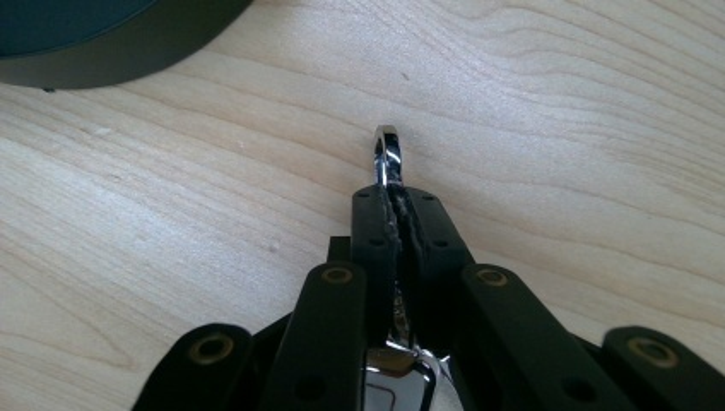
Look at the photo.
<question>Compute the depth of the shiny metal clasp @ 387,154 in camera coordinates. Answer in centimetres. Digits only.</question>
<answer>9.7</answer>
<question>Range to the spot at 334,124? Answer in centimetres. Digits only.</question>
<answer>11.8</answer>
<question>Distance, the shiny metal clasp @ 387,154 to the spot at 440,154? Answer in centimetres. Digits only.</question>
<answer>2.9</answer>
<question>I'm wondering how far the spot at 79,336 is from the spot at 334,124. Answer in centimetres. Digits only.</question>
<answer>10.7</answer>
